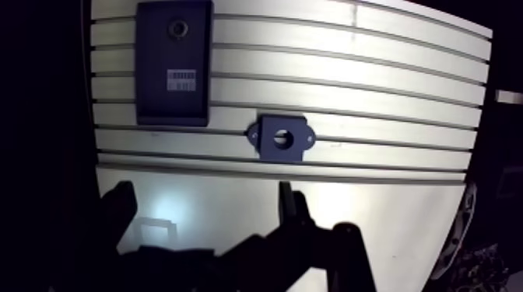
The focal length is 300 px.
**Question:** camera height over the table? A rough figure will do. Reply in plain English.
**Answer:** It's 0.50 m up.

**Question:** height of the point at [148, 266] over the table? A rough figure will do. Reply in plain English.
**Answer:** It's 0.43 m up.

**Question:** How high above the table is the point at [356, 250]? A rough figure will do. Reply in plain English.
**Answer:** Its height is 0.42 m.

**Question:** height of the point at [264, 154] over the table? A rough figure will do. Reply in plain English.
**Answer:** It's 0.02 m up.

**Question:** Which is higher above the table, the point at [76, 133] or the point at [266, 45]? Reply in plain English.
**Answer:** The point at [76, 133] is higher.

